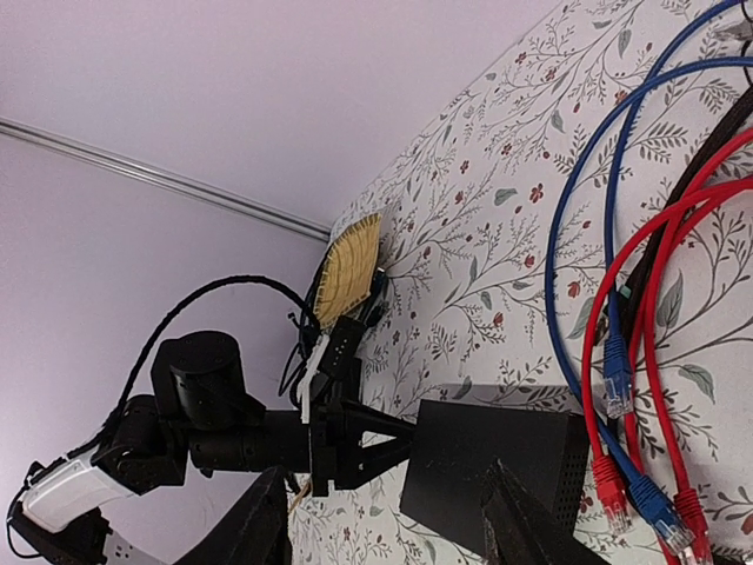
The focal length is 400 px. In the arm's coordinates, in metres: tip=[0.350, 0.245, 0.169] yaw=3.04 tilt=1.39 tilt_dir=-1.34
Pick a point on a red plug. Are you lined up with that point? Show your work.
Red plug: at (610, 489)
Where the gripper would land if it went straight down: (640, 486)
Gap right in the picture ≈ -0.022 m
Gap up in the picture ≈ 0.006 m
Picture right, in the arm's axes = (cos(yaw), sin(yaw)) = (cos(3.04), sin(3.04)) = (-0.995, 0.101)
Picture up, in the arm's axes = (-sin(yaw), cos(yaw)) = (-0.101, -0.995)
Move = gap right × picture right + gap up × picture up = -0.022 × (-0.995, 0.101) + 0.006 × (-0.101, -0.995) = (0.021, -0.008) m
New position = tip + move = (0.350, 0.245) + (0.021, -0.008) = (0.371, 0.237) m
Distance to move = √(0.021² + (-0.008)²) = 0.022 m
Lined up (within 0.02 m)? 0.022 ≥ 0.02, so no
